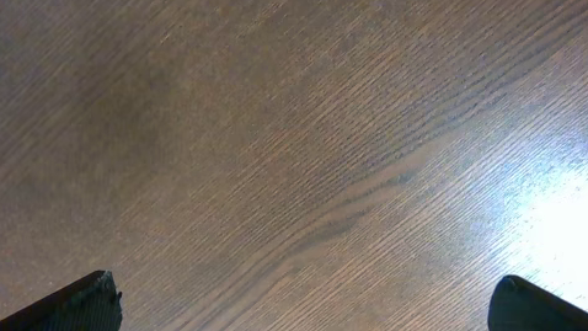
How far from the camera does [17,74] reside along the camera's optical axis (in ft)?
0.868

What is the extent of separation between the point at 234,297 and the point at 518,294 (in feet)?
0.708

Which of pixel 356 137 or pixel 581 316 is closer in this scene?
pixel 581 316

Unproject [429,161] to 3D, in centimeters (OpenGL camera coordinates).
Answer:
(8.7, 0.3, -25.3)

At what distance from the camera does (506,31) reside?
0.240 m

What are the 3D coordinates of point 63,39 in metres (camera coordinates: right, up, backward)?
(-0.151, 0.082, -0.260)

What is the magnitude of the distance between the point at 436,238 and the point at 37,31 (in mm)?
293

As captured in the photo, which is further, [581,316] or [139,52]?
[139,52]

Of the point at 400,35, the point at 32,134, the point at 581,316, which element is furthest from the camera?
the point at 32,134

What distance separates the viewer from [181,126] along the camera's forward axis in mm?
261

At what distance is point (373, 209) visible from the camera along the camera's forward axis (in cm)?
25.9

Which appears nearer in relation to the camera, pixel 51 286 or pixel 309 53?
pixel 309 53

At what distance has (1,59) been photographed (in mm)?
264

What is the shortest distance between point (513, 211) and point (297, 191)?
140 millimetres

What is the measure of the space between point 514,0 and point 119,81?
0.256 metres

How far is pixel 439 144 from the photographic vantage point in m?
0.251

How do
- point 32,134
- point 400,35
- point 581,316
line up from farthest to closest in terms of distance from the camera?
point 32,134 → point 400,35 → point 581,316

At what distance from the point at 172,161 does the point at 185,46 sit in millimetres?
75

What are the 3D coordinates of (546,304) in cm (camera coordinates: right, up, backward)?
(4.8, -2.6, -7.5)

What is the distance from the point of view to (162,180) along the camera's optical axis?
0.873ft

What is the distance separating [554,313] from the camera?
73mm

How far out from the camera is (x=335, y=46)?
0.815ft

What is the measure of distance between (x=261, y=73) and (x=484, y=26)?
14.2 centimetres
